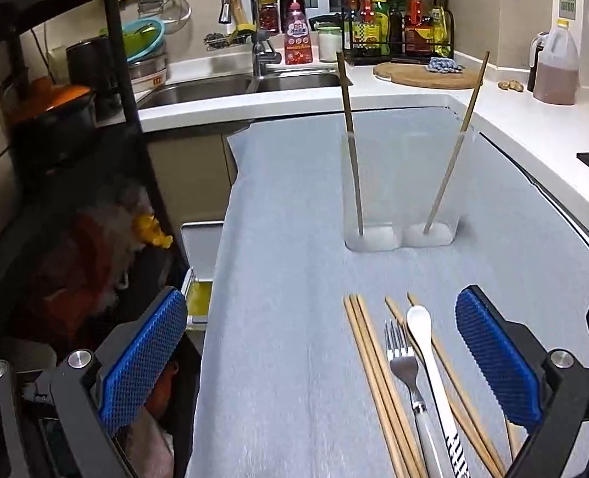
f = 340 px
The camera's distance to the surface at (572, 6) comes out to 548 millimetres.
The camera's distance to the surface at (449, 450) comes out to 205 millimetres.
The camera's distance to the surface at (371, 78) comes out to 890 millimetres.
The camera's distance to the surface at (338, 442) comes out to 231 millimetres.
The camera's distance to the surface at (224, 192) comes out to 923 millimetres.
